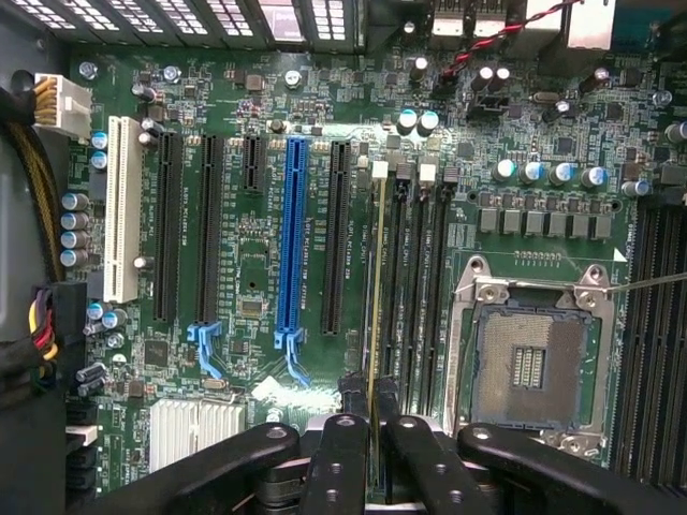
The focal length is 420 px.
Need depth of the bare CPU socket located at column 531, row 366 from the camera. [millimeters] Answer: I'd estimate 202 mm.
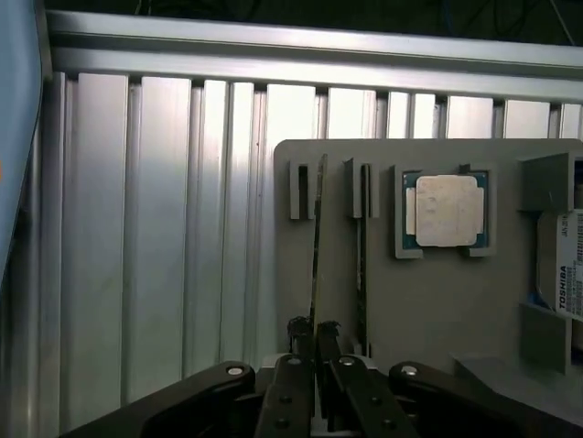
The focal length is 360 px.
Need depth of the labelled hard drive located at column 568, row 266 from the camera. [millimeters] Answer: I'd estimate 201 mm.
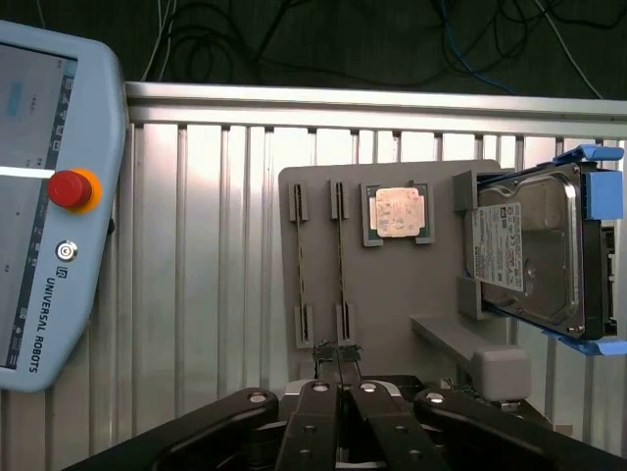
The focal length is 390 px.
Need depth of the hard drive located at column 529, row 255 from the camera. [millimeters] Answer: I'd estimate 253 mm.
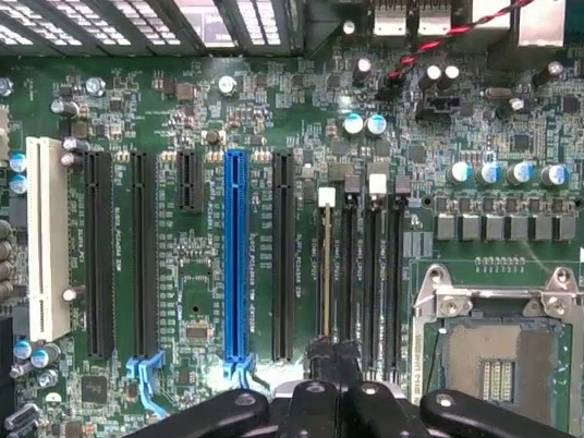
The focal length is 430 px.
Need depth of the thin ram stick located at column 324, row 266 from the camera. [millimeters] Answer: I'd estimate 186 mm.
